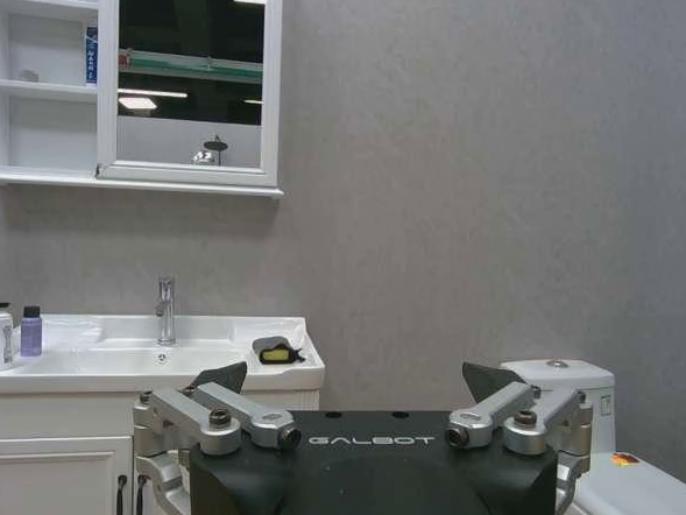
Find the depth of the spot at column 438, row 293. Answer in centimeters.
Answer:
153.0 centimeters
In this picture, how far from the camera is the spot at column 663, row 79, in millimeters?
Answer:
1656 millimeters
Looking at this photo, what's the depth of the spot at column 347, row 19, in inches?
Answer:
56.1 inches
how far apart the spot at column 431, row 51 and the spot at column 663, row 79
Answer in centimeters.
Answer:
88.1 centimeters
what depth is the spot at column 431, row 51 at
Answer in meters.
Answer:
1.484 meters
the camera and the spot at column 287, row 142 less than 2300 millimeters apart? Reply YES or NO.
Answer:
YES
